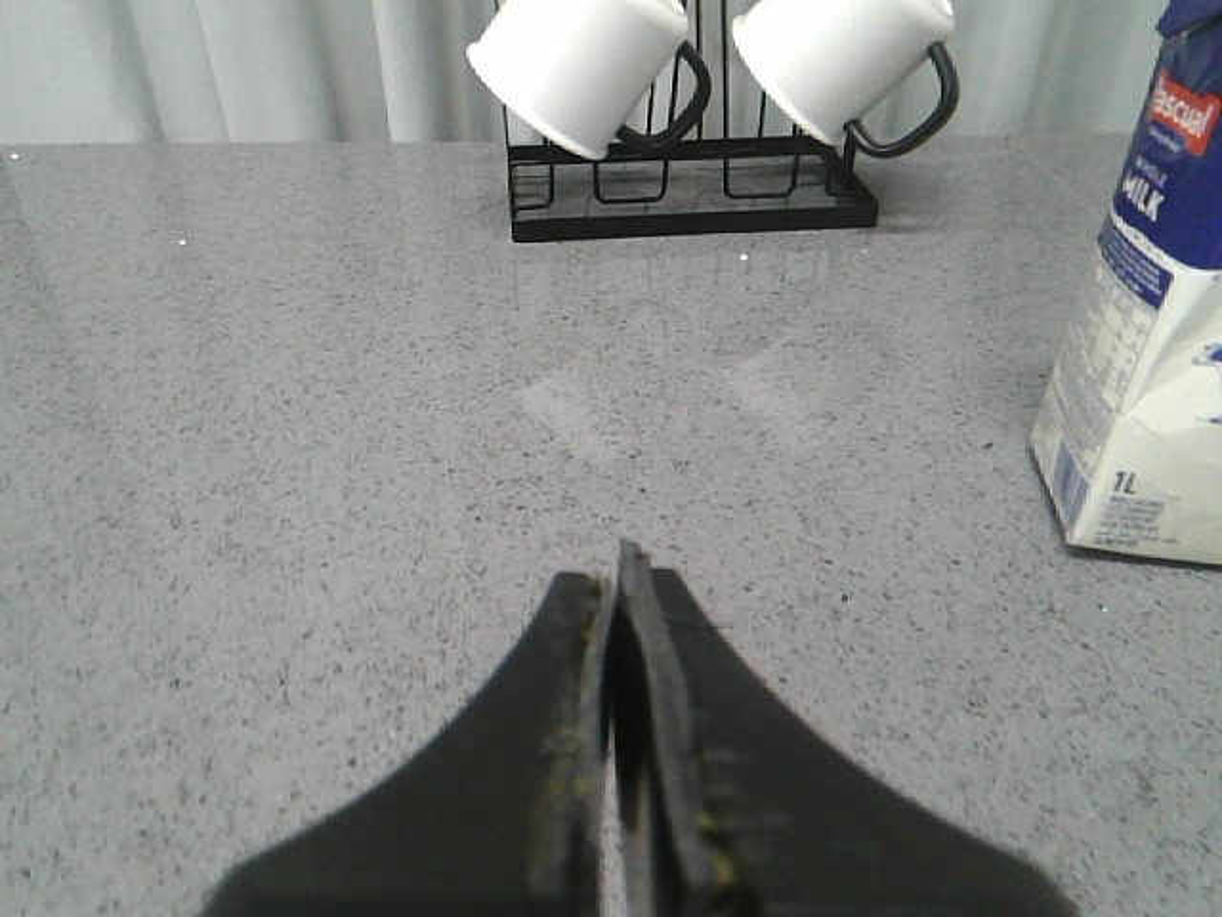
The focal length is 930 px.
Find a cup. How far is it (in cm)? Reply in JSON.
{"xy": [569, 65], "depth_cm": 48.2}
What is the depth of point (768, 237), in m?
0.571
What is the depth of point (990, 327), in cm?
47.8
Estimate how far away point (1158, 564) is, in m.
0.338
